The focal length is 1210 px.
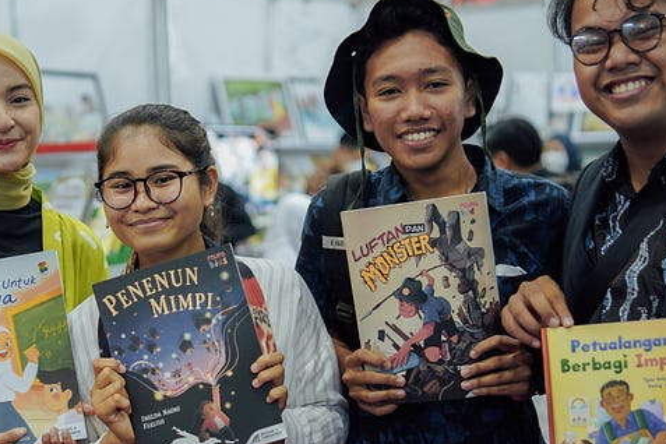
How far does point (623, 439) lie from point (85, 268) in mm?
977

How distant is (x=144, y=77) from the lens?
719cm

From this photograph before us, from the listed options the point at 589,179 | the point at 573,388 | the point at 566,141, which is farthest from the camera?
the point at 566,141

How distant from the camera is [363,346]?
1.96 metres

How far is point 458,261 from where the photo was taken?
1.94m

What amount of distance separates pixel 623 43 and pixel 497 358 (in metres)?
0.51

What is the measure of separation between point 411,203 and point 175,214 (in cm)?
37

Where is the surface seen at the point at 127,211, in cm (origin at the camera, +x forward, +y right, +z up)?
(190, -32, 2)

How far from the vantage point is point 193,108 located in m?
7.89

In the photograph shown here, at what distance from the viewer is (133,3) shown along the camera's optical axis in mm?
7156

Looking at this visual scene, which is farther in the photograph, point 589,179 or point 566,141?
point 566,141

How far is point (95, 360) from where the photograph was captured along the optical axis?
188 cm

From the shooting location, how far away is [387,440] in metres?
2.03

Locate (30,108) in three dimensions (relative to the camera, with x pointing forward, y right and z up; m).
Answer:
(2.07, -0.52, 0.20)

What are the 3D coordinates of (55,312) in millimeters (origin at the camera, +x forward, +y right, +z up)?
(1960, -455, -147)

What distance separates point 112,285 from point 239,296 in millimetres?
194

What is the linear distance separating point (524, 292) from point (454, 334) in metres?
0.14

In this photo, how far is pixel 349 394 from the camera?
80.0 inches

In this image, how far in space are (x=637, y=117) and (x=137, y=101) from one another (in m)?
5.82

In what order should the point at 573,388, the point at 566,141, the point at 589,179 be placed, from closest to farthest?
the point at 573,388 → the point at 589,179 → the point at 566,141

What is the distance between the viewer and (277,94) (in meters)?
8.10

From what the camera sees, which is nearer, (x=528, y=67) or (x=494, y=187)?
(x=494, y=187)

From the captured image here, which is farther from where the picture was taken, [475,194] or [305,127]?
[305,127]
